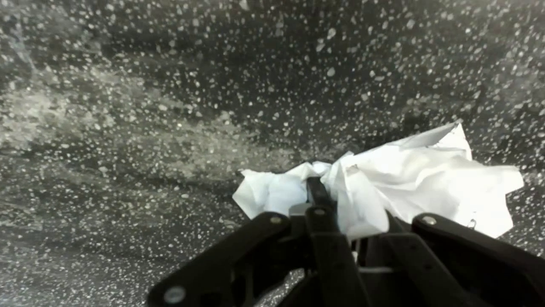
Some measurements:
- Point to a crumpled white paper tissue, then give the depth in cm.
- (434, 183), 14.6 cm
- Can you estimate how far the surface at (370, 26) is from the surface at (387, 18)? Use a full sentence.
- The segment joining the surface at (387, 18) and the surface at (370, 26) has a length of 0.7 cm.
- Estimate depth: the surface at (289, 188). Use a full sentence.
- The distance between the lens and the surface at (289, 188) is 16.2 cm.
